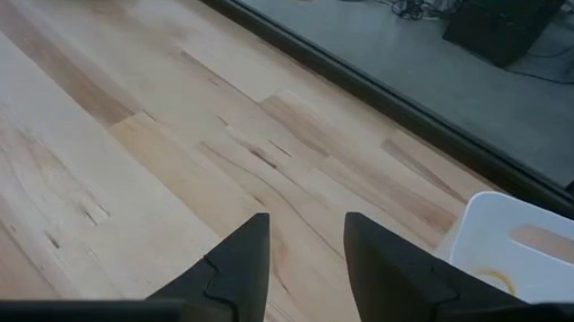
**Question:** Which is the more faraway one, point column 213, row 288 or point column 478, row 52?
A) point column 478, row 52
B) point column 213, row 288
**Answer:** A)

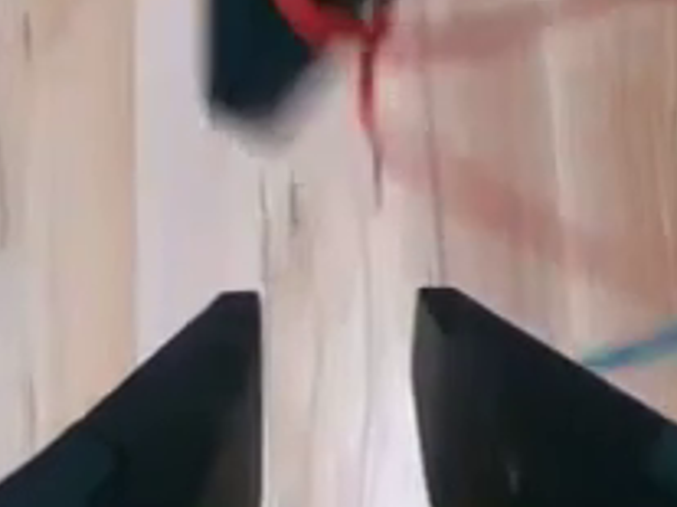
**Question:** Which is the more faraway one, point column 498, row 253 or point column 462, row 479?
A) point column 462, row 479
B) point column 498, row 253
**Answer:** B)

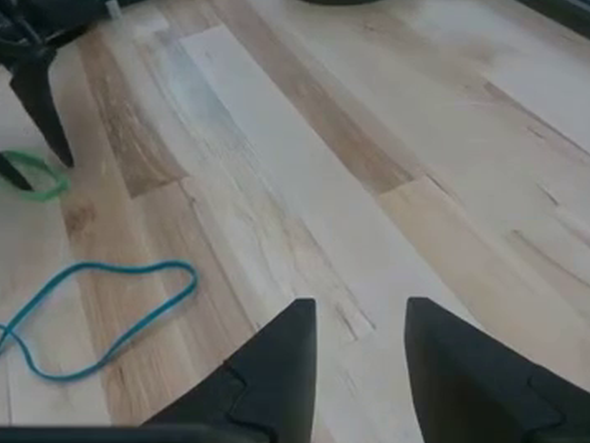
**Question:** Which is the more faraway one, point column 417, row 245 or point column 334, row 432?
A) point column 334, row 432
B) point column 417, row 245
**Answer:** B)

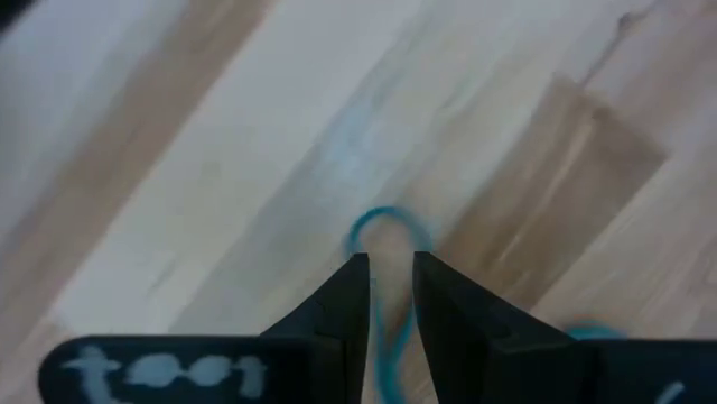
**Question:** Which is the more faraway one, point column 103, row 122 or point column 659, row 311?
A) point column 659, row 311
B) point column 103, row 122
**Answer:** B)

